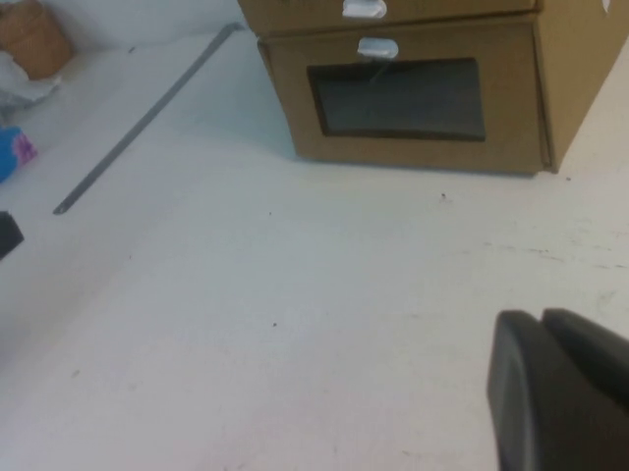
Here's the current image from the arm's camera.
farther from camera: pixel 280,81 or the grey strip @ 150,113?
grey strip @ 150,113

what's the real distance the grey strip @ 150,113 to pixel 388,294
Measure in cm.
66

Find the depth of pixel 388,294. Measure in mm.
480

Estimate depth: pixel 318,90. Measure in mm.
599

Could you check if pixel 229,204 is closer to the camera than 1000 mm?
yes

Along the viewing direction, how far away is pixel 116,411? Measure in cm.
49

